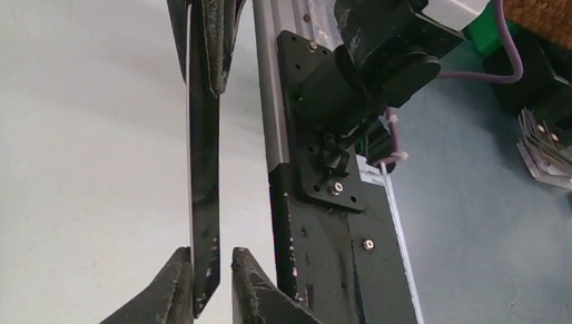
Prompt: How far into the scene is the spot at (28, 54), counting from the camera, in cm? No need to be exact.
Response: Somewhere near 32 cm.

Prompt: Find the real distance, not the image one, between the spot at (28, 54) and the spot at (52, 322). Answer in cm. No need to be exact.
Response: Around 19 cm.

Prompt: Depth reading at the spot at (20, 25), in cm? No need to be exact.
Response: Around 33 cm.

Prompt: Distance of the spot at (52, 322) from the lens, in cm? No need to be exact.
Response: 24 cm, roughly.

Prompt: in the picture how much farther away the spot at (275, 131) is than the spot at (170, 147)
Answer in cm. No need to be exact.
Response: Just about 8 cm.

